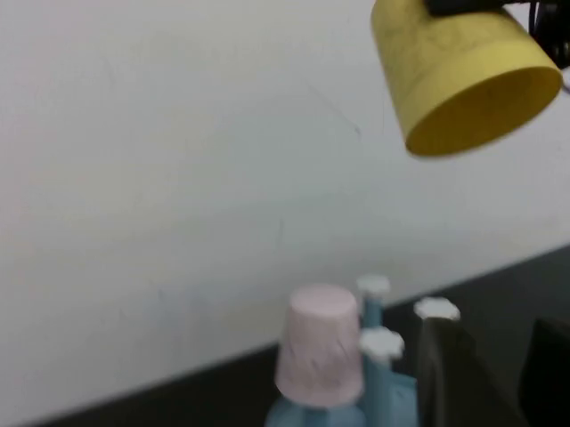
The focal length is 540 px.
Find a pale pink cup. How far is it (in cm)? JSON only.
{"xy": [319, 362], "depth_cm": 44.8}
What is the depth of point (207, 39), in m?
0.55
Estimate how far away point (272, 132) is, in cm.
60.9
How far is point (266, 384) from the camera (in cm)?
61.8
